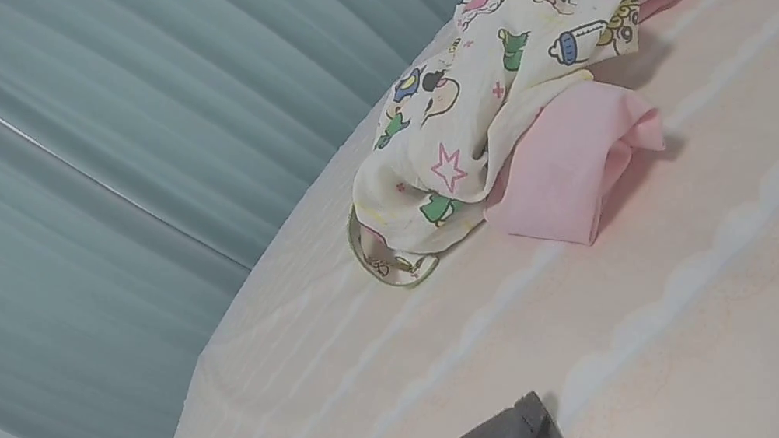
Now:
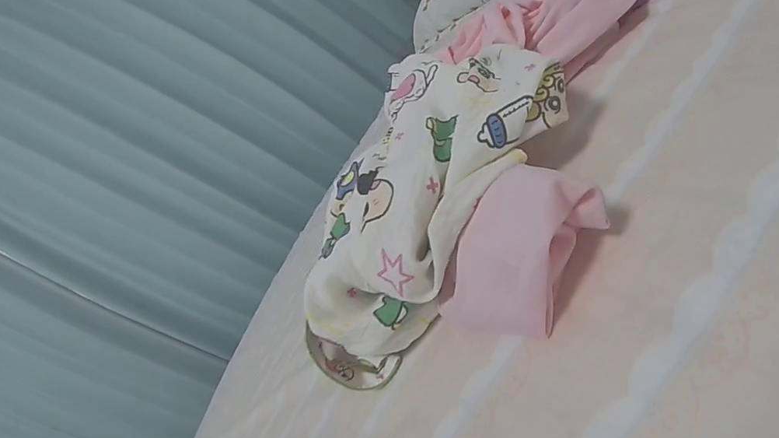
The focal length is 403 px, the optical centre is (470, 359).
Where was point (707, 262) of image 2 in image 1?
[753, 193]
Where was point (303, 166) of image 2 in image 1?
[353, 84]
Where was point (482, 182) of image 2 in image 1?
[547, 93]
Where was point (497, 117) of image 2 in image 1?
[570, 36]
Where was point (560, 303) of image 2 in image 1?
[607, 215]
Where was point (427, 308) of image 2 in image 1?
[474, 210]
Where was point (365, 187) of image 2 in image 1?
[430, 85]
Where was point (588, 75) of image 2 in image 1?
[661, 19]
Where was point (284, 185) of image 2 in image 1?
[331, 101]
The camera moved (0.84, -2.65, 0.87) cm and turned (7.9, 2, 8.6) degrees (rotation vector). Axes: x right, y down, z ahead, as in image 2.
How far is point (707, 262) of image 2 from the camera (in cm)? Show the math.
In image 1: (753, 193)
Lens distortion: too large to triangulate
Estimated depth ≈ 14.0 cm
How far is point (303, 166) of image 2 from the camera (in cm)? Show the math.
In image 1: (353, 84)
Lens distortion: too large to triangulate
Estimated depth ≈ 131.9 cm
